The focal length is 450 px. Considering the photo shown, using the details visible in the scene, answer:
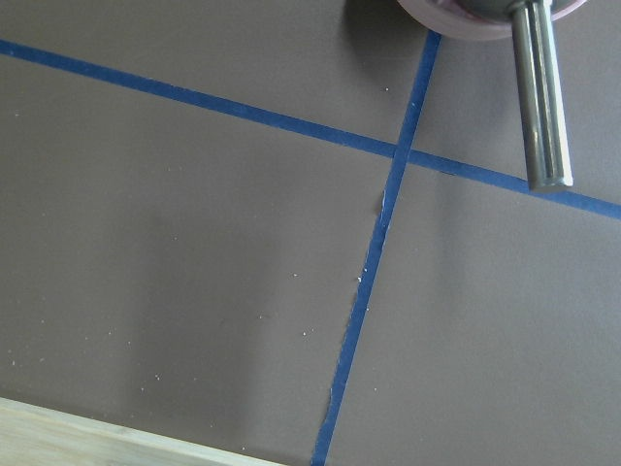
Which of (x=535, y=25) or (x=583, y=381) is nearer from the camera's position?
(x=535, y=25)

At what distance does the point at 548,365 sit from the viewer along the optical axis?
330mm

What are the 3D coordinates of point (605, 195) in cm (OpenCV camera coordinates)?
(21.5, -2.6, 32.7)

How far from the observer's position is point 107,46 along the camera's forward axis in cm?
32.1

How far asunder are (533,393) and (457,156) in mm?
183

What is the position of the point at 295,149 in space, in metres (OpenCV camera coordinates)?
(-0.012, -0.060, 0.323)

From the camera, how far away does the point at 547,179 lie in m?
0.207

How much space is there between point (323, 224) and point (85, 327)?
0.618 feet

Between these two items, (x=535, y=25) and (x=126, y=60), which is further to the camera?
(x=126, y=60)

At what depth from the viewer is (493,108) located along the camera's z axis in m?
0.324

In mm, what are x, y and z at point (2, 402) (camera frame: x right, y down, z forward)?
(-222, 122, 319)

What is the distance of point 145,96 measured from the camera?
12.66 inches

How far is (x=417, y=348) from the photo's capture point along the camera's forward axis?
12.93 inches

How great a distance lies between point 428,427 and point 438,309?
0.288 feet

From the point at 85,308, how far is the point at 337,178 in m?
0.206

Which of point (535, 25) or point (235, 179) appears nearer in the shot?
point (535, 25)

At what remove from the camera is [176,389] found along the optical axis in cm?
32.8

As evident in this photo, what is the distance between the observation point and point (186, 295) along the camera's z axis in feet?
1.070

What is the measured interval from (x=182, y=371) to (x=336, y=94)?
0.230 metres

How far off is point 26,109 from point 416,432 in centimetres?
36.8

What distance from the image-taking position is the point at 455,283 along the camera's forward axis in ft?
1.074
